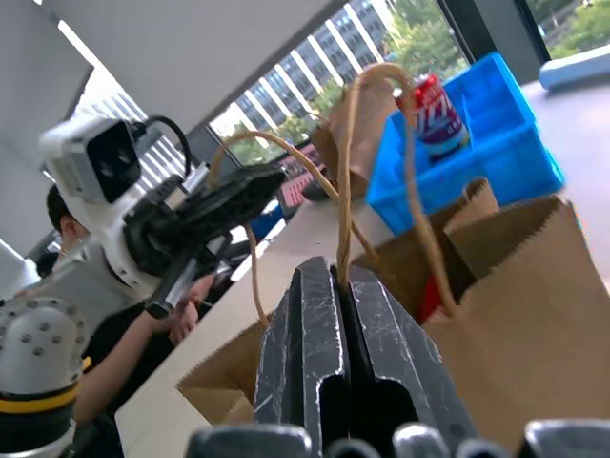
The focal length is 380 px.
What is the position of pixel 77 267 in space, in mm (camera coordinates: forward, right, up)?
(257, -154, -27)

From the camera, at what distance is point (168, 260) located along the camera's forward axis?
244 mm

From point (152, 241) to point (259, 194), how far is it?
7.9 centimetres

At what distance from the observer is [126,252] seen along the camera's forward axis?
24.3cm

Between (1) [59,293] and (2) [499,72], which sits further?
(2) [499,72]

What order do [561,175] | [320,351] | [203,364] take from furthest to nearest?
[561,175] → [203,364] → [320,351]

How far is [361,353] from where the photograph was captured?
0.063 metres

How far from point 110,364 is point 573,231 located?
3.008 feet

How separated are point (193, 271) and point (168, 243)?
0.026m

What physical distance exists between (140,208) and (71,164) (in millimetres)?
46

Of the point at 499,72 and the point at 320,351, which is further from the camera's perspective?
the point at 499,72

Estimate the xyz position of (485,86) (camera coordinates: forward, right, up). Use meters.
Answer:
(0.505, 0.253, 0.193)

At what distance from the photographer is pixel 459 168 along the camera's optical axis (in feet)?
1.267

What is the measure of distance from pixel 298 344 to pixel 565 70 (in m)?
0.582

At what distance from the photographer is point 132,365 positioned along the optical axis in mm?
848

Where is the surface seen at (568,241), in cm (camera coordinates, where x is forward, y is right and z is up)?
(16.8, 12.2, -0.6)

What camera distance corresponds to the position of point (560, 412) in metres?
0.169

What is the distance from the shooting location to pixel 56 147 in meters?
0.212

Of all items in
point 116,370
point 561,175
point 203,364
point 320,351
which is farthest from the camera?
point 116,370

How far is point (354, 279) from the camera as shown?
82mm

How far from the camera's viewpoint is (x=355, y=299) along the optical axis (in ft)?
0.246

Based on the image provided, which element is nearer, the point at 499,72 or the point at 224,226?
the point at 224,226

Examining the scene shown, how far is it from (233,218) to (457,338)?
0.135 meters
